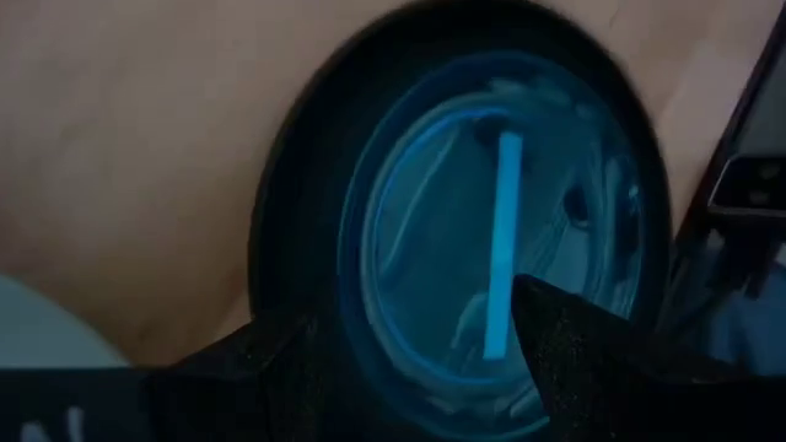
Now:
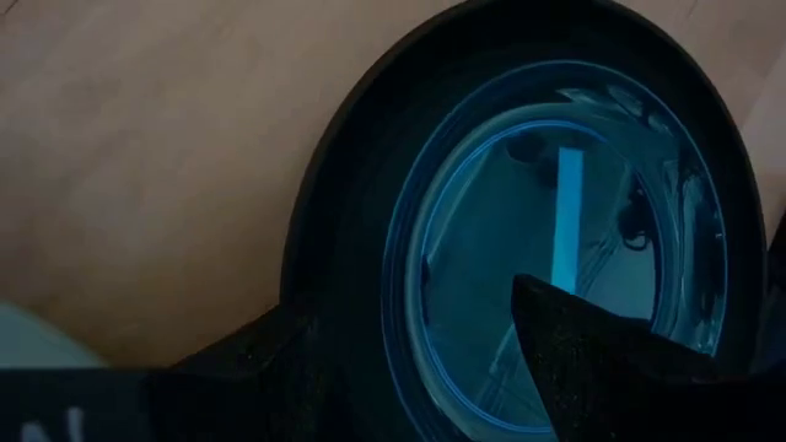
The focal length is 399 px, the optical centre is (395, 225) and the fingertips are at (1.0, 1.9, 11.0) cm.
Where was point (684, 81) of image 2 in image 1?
[606, 73]
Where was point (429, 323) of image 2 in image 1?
[386, 294]
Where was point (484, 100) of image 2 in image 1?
[430, 89]
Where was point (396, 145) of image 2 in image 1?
[350, 131]
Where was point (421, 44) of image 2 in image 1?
[371, 40]
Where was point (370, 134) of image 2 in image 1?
[325, 121]
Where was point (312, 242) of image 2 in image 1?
[272, 220]
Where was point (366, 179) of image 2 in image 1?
[323, 163]
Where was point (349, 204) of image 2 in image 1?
[307, 185]
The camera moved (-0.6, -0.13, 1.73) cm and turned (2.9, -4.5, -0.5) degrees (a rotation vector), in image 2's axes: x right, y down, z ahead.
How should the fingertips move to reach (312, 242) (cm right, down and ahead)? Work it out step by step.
Same point in image 1: (272, 220)
Lens distortion: small
With the camera's turn undone = (272, 220) rotated by (-2.9, 4.5, 0.5) degrees = (305, 239)
Shift in x = 305 - 312 = -7 px, too small to triangulate
Depth by eye ~ 11.7 cm
Right of the camera = (x - centre x) * depth / focal length = (312 - 395) * 11.7 / 399 = -2.4 cm
Down from the camera = (y - centre y) * depth / focal length = (242 - 225) * 11.7 / 399 = 0.5 cm
From the fingertips = (right, down, depth) - fingertips = (-2.4, 0.5, 11.7) - (1.0, 1.9, 11.0) = (-3.4, -1.4, 0.7) cm
Between the fingers? maybe
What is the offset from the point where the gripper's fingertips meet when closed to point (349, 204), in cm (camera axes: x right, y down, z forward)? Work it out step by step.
Same point in image 1: (307, 185)
Lens distortion: small
With the camera's turn undone = (307, 185) rotated by (-2.9, 4.5, 0.5) degrees = (340, 205)
Shift in x = 340 - 349 = -9 px, too small to triangulate
Depth by eye ~ 12.4 cm
Right of the camera = (x - centre x) * depth / focal length = (349 - 395) * 12.4 / 399 = -1.4 cm
Down from the camera = (y - centre y) * depth / focal length = (204 - 225) * 12.4 / 399 = -0.7 cm
From the fingertips = (right, down, depth) - fingertips = (-1.4, -0.7, 12.4) - (1.0, 1.9, 11.0) = (-2.4, -2.6, 1.4) cm
Between the fingers? no
